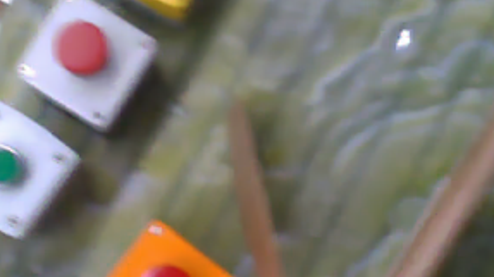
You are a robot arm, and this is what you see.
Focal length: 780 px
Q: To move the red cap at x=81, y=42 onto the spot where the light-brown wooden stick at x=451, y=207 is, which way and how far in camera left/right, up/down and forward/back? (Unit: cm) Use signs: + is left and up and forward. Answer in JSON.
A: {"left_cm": -19.5, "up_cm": -11.3, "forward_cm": -14.7}
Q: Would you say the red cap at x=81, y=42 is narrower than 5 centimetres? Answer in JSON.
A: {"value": true}
